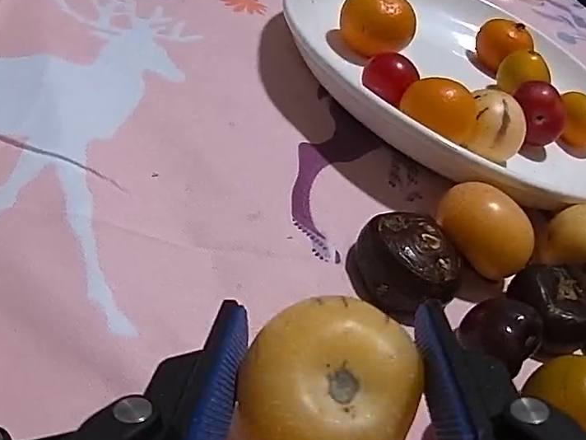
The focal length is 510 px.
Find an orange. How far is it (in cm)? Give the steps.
Pixel: (375, 17)
Endpoints: (339, 21), (416, 21)
Size in pixels = 416 − 339 = 77 px
Real size ≈ 4.7 cm
Distance from the camera = focal length × real size ÷ size in pixels = 510 × 4.7 ÷ 77 = 31.1 cm
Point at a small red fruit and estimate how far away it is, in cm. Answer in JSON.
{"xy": [540, 99], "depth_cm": 27.4}
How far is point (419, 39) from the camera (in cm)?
36.2
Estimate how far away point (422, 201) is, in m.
0.235
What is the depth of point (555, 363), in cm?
15.0
